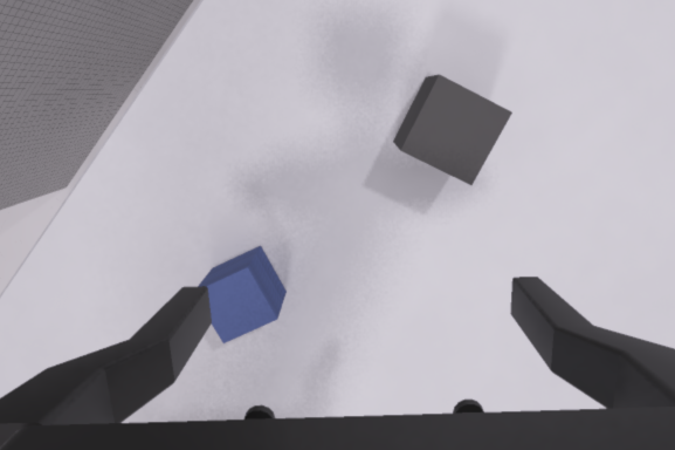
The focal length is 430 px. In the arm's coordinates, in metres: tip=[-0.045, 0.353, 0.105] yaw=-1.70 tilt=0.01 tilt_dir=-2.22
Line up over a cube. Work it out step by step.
Cube: pixel (243, 294)
Spot straight below the gripper: (356, 194)
Offset right in the picture ~ -0.068 m
Offset up in the picture ~ -0.049 m
Picture right, in the arm's axes = (cos(yaw), sin(yaw)) = (cos(-1.70), sin(-1.70)) = (-0.129, -0.992)
Picture up, in the arm's axes = (-sin(yaw), cos(yaw)) = (0.992, -0.129)
Move = offset right * picture right + offset up * picture up = -0.068 * (-0.129, -0.992) + (-0.049) * (0.992, -0.129) = (-0.040, 0.074) m
New position = tip + move = (-0.045, 0.353) + (-0.040, 0.074) = (-0.085, 0.427) m
Distance to move = sqrt((-0.040)**2 + 0.074**2) = 0.084 m
Lined up already (within 0.02 m)? 0.084 >= 0.02, so no
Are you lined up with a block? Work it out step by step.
Block: pixel (450, 128)
Spot straight below the gripper: (356, 194)
Offset right in the picture ~ 0.051 m
Offset up in the picture ~ 0.045 m
Picture right, in the arm's axes = (cos(yaw), sin(yaw)) = (cos(-1.70), sin(-1.70)) = (-0.129, -0.992)
Picture up, in the arm's axes = (-sin(yaw), cos(yaw)) = (0.992, -0.129)
Move = offset right * picture right + offset up * picture up = 0.051 * (-0.129, -0.992) + 0.045 * (0.992, -0.129) = (0.038, -0.056) m
New position = tip + move = (-0.045, 0.353) + (0.038, -0.056) = (-0.007, 0.297) m
Distance to move = sqrt(0.038**2 + (-0.056)**2) = 0.068 m
Lined up (within 0.02 m)? 0.068 >= 0.02, so no
